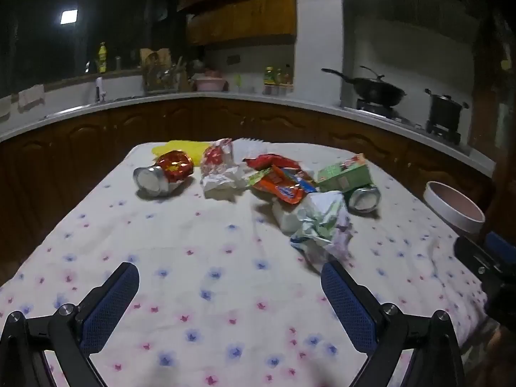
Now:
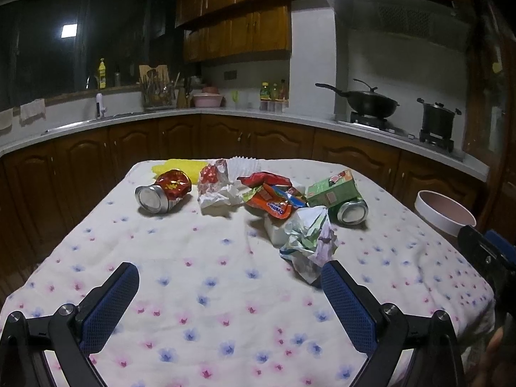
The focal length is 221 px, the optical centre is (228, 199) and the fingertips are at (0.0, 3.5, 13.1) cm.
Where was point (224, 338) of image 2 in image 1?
[230, 339]
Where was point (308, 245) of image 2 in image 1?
[324, 233]
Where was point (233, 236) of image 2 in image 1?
[239, 221]
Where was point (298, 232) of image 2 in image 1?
[313, 219]
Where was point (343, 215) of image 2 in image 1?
[355, 202]
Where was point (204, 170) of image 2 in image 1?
[207, 150]
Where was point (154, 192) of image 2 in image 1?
[153, 174]
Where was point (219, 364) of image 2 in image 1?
[224, 369]
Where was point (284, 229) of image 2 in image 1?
[297, 215]
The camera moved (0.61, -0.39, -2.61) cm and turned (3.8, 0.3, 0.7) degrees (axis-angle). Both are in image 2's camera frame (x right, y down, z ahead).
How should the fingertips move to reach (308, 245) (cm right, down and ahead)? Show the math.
Match in image 1: (324, 233)
Lens distortion: too large to triangulate
Depth by eye ≈ 21.7 cm
Right of the camera ≈ 8.4 cm
Down from the camera ≈ 4.8 cm
Offset = (right, down, depth) - fingertips = (8.4, 4.8, 21.7) - (0.0, 3.5, 13.1) = (8.4, 1.3, 8.6) cm
Between the fingers? no
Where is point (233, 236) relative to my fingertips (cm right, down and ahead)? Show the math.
Match in image 1: (239, 221)
Lens distortion: small
With the camera's turn undone = (239, 221) rotated by (-3.8, -0.3, -0.7) degrees = (238, 236)
Parallax in x = 238 - 233 = 5 px, too small to triangulate
Depth by eye ≈ 30.5 cm
Right of the camera = (x - centre x) * depth / focal length = (233 - 228) * 30.5 / 221 = 0.7 cm
Down from the camera = (y - centre y) * depth / focal length = (236 - 199) * 30.5 / 221 = 5.1 cm
Offset = (right, down, depth) - fingertips = (0.7, 5.1, 30.5) - (0.0, 3.5, 13.1) = (0.7, 1.6, 17.4) cm
Between the fingers? no
